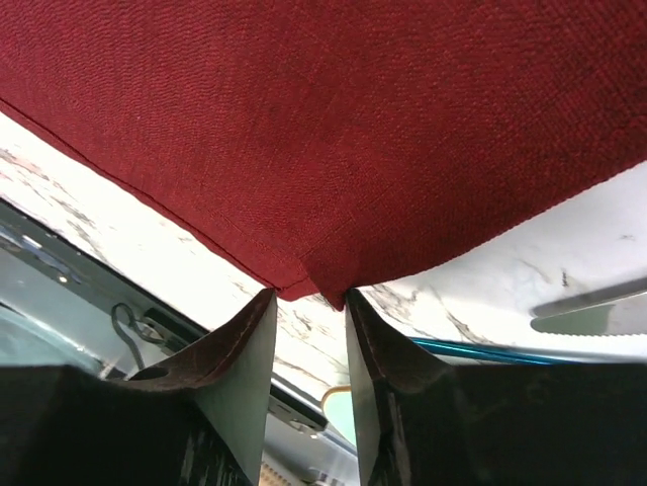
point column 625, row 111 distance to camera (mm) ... 75
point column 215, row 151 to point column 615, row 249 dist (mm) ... 124
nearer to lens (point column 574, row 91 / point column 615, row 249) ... point column 574, row 91
